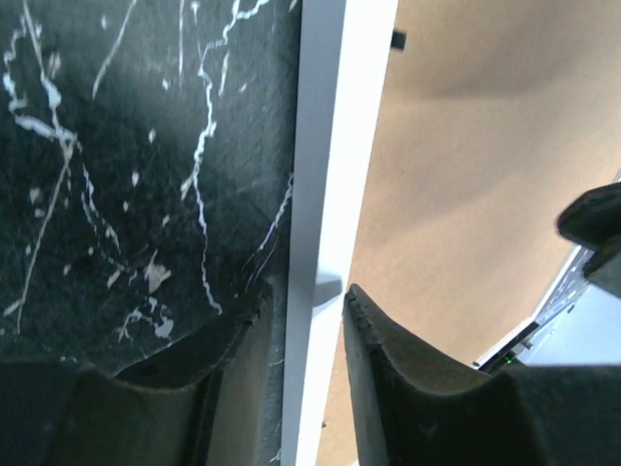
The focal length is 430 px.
<question>Let me know the depth of the point at (x=99, y=159).</question>
<answer>~8.8 centimeters</answer>
<question>Let me know the depth of the point at (x=89, y=134).</question>
<answer>~8.5 centimeters</answer>
<question>Let me know the depth of the point at (x=410, y=212).</question>
<answer>~16.9 centimeters</answer>
<question>Let me know the depth of the point at (x=403, y=37).</question>
<answer>~11.3 centimeters</answer>
<question>Let me know the depth of the point at (x=28, y=310).</question>
<answer>~9.7 centimeters</answer>
